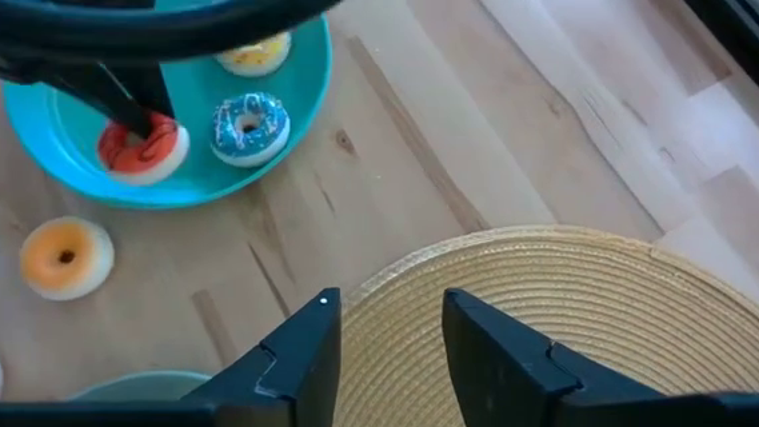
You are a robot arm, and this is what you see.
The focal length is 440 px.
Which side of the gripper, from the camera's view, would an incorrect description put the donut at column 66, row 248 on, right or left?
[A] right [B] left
A
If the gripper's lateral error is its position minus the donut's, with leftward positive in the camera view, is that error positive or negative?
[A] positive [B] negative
B
